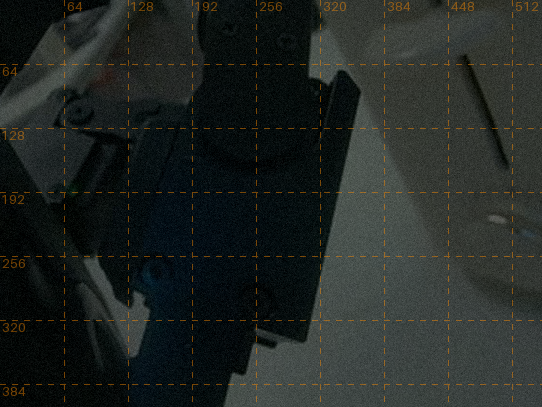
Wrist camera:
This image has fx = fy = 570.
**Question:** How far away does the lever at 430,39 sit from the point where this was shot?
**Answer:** around 178 mm

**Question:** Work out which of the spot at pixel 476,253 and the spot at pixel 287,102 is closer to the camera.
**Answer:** the spot at pixel 287,102

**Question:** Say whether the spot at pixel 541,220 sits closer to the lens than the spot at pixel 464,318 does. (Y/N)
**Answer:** Y

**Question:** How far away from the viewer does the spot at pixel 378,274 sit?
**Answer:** around 316 mm

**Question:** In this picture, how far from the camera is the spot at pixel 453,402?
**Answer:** around 245 mm

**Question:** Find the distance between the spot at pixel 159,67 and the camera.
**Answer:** around 2727 mm

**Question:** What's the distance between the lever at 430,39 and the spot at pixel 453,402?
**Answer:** around 143 mm

